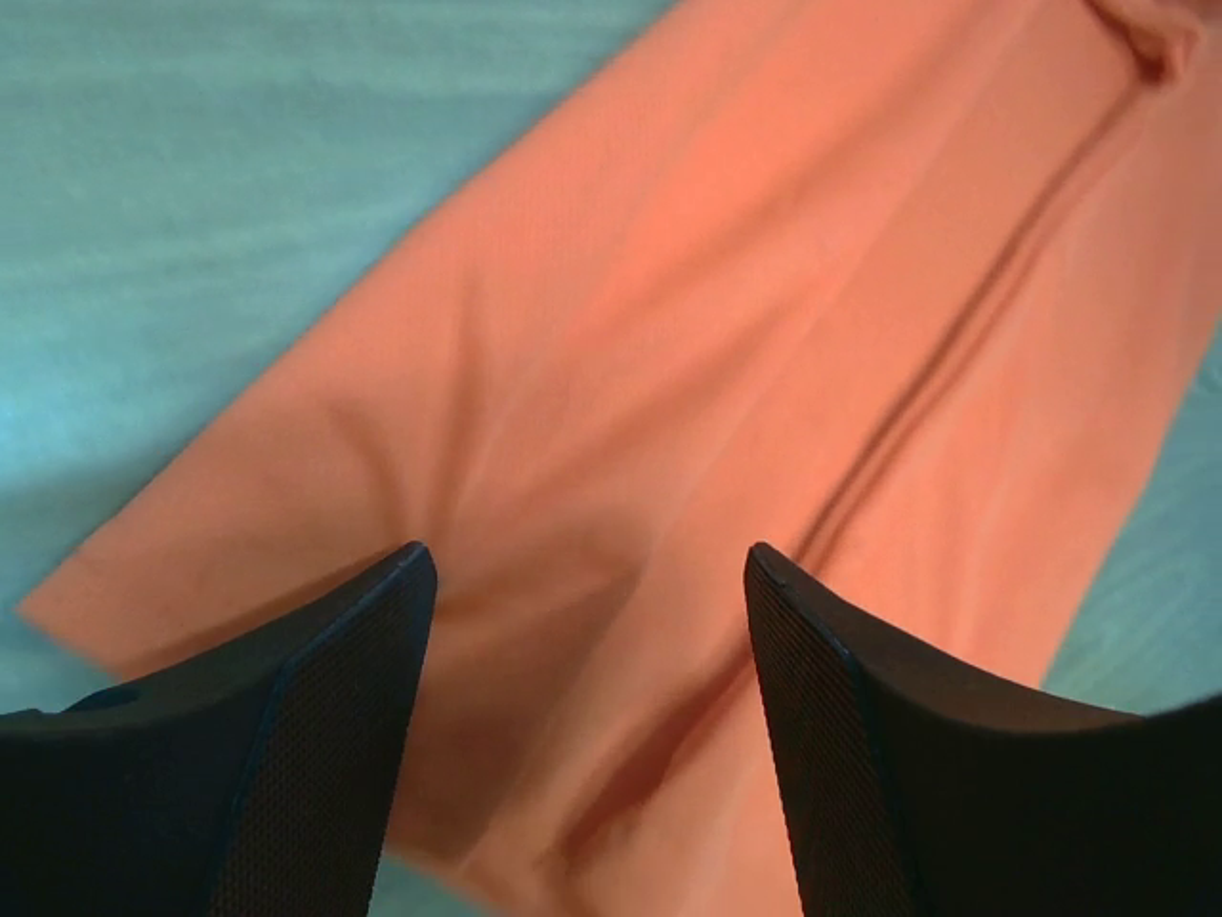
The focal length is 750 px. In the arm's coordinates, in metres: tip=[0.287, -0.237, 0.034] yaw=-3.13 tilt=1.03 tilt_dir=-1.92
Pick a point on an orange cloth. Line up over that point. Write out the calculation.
Orange cloth: at (846, 281)
Going straight down, the gripper lands at: (539, 556)
Offset right in the image ≈ 0.095 m
Offset up in the image ≈ 0.076 m
Image right, in the arm's axes = (cos(yaw), sin(yaw)) = (cos(-3.13), sin(-3.13)) = (-1.000, -0.012)
Image up, in the arm's axes = (-sin(yaw), cos(yaw)) = (0.012, -1.000)
Move = offset right × image right + offset up × image up = 0.095 × (-1.000, -0.012) + 0.076 × (0.012, -1.000) = (-0.094, -0.077) m
Target = tip + move = (0.287, -0.237) + (-0.094, -0.077) = (0.193, -0.314) m
Distance to move = √((-0.094)² + (-0.077)²) = 0.122 m
Lined up to begin with (within 0.02 m)? 0.122 ≥ 0.02, so no
